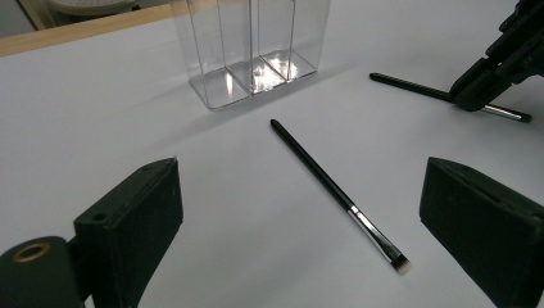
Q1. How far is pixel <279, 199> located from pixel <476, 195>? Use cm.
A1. 13.7 centimeters.

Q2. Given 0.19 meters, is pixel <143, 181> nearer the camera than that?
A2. Yes.

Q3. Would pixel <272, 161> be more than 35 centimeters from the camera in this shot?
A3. No.

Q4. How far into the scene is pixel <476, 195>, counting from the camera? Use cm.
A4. 7.2 centimeters.

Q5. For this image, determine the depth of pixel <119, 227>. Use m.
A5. 0.061 meters.

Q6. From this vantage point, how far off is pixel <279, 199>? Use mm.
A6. 199 millimeters.

